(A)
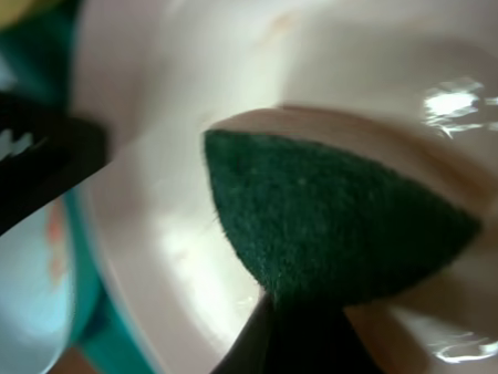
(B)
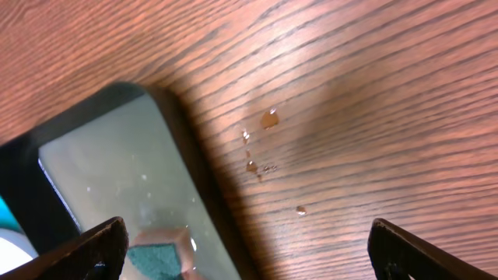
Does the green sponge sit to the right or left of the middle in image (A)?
Right.
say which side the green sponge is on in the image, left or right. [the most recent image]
Left.
